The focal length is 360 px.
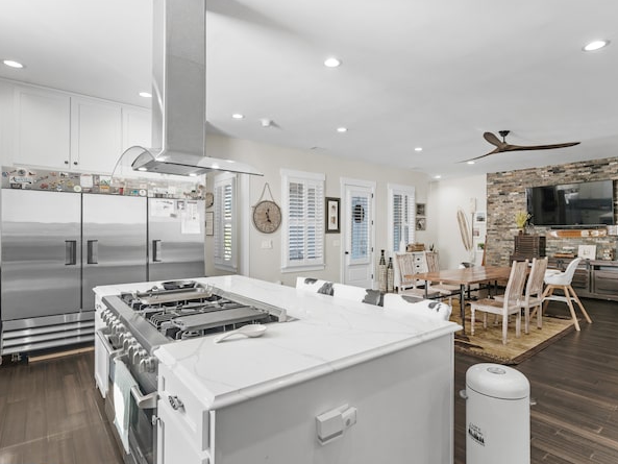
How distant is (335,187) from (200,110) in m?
4.45

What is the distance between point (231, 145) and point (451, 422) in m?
4.53

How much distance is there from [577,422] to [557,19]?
2593 mm

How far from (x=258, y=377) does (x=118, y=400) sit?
1113 millimetres

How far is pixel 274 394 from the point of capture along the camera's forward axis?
97 centimetres

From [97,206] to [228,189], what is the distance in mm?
1967

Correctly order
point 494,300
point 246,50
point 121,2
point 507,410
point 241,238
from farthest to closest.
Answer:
point 241,238
point 494,300
point 246,50
point 121,2
point 507,410

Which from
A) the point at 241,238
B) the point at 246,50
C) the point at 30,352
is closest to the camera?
the point at 246,50

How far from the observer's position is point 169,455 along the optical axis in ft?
3.70

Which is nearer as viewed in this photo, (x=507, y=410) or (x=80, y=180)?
(x=507, y=410)

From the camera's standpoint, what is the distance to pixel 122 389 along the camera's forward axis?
1540mm

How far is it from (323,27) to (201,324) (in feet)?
6.88

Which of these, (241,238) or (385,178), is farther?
(385,178)

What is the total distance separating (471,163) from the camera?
6.63 metres

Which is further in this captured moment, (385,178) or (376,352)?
(385,178)

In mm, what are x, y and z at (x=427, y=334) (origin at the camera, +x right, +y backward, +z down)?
(471, -1391, 405)

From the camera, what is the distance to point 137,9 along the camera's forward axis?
7.40ft

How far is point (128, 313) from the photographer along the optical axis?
176cm

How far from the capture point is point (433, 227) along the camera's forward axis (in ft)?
27.9

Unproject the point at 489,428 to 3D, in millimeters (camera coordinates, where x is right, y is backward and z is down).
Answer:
(780, -1506, 848)

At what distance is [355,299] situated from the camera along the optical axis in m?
2.03

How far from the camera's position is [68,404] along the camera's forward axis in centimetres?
253

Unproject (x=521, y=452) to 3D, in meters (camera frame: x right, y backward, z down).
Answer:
(0.91, -1.49, 0.94)
